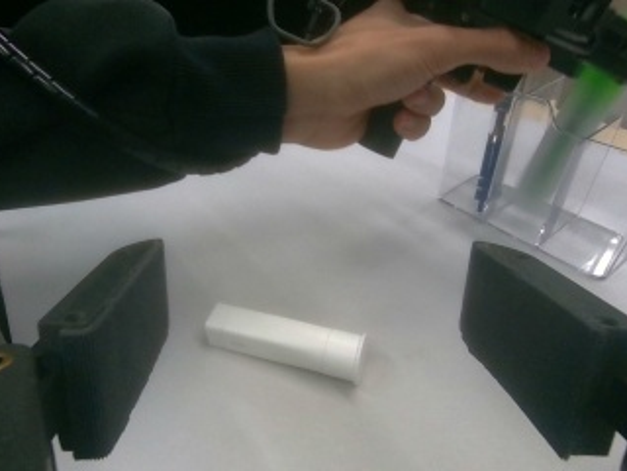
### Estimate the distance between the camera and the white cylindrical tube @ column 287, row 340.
224 mm

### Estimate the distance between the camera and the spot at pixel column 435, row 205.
352 mm

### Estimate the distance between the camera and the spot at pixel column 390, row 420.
213 mm

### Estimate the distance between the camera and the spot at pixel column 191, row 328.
257 mm

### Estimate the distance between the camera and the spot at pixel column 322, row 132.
240 mm

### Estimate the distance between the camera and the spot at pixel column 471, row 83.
263 mm

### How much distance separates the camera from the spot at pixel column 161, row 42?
184 mm

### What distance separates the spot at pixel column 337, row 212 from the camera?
347 mm

